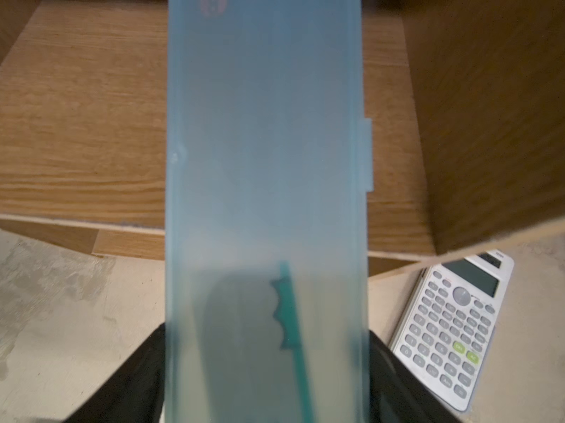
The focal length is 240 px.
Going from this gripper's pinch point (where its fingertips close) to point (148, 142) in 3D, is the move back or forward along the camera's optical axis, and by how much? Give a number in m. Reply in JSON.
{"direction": "forward", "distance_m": 0.052}

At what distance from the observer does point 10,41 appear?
167mm

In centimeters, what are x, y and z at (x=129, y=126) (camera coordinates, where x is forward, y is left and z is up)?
(15.0, 10.2, 5.3)

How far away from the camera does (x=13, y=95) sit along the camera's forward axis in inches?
6.04

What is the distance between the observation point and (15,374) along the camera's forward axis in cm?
24.2

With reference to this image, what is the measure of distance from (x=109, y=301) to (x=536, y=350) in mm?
490

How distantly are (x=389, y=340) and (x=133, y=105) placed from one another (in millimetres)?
324

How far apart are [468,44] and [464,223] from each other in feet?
0.27

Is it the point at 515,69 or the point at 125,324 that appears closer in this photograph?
the point at 515,69

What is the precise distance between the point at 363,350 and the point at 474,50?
0.444 ft

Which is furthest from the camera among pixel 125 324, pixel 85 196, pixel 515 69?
pixel 125 324

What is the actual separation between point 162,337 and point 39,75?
20.6cm

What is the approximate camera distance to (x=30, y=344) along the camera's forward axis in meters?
0.25

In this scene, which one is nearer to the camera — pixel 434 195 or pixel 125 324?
pixel 434 195

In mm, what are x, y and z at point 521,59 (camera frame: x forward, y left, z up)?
(95, -88, 53)

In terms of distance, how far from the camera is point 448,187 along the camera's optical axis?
5.04 inches

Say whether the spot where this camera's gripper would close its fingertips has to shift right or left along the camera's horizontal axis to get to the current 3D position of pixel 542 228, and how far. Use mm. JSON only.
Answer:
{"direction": "right", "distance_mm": 92}

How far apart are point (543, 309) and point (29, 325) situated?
603 mm

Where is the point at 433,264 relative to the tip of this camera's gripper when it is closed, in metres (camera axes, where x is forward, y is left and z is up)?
(0.050, -0.093, 0.022)

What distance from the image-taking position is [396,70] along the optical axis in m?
0.18

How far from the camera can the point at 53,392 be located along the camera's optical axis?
0.24m

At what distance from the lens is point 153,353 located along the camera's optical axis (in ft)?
0.25

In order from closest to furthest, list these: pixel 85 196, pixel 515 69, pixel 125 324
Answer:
pixel 515 69 → pixel 85 196 → pixel 125 324

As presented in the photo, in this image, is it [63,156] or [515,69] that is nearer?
[515,69]

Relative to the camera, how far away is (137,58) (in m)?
0.17

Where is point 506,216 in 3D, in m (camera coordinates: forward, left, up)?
(0.096, -0.083, -0.002)

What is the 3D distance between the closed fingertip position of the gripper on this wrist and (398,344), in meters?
0.23
